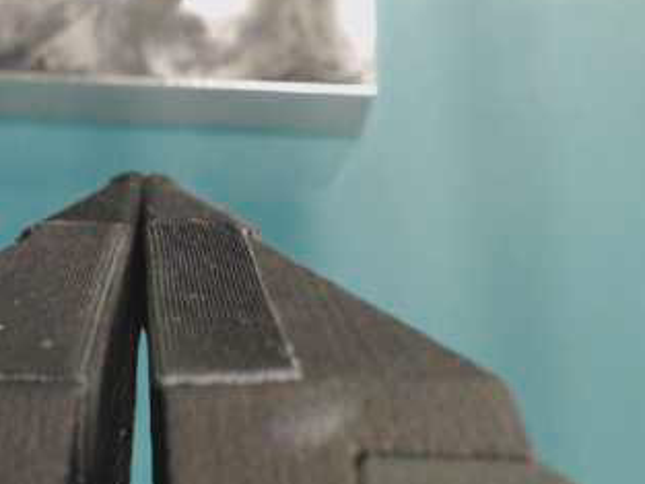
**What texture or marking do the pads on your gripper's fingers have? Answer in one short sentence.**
They have fine parallel ridges, with some pale specks and whitish edges.

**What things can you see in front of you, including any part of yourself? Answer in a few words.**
Dark gripper jaws, a teal surface, and part of a white-edged object with a grey, blotchy face.

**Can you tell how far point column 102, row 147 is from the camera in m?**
0.357

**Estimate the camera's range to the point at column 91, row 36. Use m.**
0.345

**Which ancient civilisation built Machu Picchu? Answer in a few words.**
The Inca civilisation.

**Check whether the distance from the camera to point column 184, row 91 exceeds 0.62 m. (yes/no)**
No

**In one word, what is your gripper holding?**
Nothing.

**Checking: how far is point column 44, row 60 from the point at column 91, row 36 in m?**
0.015

